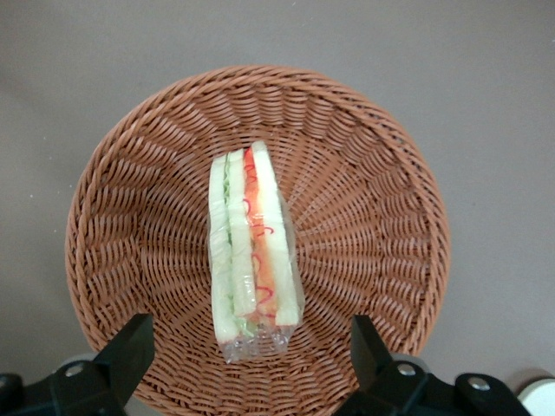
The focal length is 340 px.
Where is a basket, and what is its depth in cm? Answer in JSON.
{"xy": [357, 184], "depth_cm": 29.4}
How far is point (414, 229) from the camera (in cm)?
26.8
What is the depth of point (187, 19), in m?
0.284
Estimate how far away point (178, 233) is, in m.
0.295
